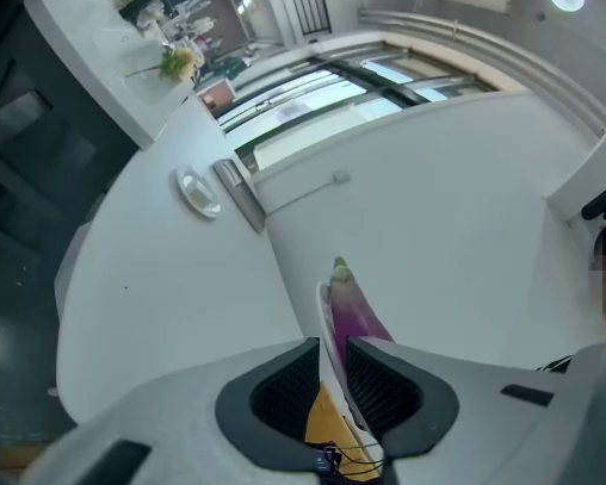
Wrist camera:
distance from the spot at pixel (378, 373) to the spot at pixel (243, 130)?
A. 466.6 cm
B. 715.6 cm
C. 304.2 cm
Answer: C. 304.2 cm
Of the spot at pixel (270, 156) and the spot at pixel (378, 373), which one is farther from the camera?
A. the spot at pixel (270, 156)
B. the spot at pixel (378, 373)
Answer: A. the spot at pixel (270, 156)
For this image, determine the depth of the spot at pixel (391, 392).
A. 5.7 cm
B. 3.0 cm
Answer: A. 5.7 cm
